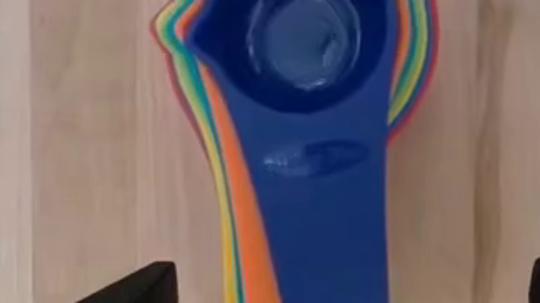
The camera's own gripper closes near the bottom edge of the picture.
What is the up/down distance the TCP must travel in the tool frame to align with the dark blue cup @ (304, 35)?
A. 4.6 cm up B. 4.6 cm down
A. 4.6 cm up
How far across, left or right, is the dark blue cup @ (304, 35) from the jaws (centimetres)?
1.2 cm to the left
